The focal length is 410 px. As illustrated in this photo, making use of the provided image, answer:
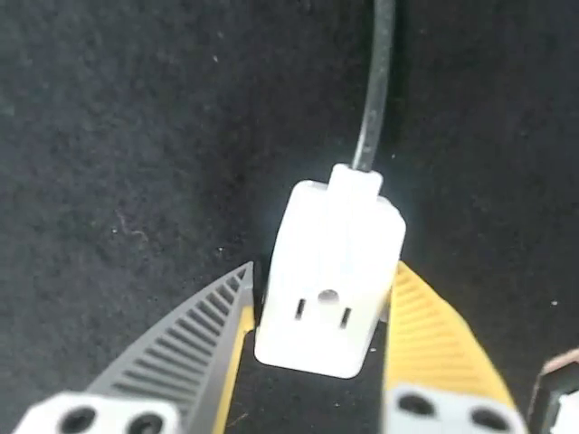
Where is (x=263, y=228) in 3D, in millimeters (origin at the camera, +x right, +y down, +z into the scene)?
(-4, 5, 117)

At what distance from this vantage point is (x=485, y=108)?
0.343 feet

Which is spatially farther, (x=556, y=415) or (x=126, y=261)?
(x=556, y=415)

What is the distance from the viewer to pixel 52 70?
100 millimetres

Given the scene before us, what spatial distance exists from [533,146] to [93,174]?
11.7 centimetres

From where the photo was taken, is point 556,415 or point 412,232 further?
point 556,415

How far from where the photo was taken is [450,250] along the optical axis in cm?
12.0

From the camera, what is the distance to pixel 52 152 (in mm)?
108

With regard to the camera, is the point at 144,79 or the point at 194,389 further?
the point at 144,79

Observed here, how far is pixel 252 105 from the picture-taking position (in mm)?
104

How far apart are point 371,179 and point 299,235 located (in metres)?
0.022

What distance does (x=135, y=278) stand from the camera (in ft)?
0.405

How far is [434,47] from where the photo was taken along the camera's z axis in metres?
0.099

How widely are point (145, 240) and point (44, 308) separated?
4.1 centimetres

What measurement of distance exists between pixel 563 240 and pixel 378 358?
0.215 feet

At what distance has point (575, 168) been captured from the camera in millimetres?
111

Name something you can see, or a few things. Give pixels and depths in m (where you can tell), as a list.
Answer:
- black cord [379, 81]
- white socket [339, 235]: 0.101 m

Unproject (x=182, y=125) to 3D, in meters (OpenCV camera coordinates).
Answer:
(-0.025, -0.022, 0.106)
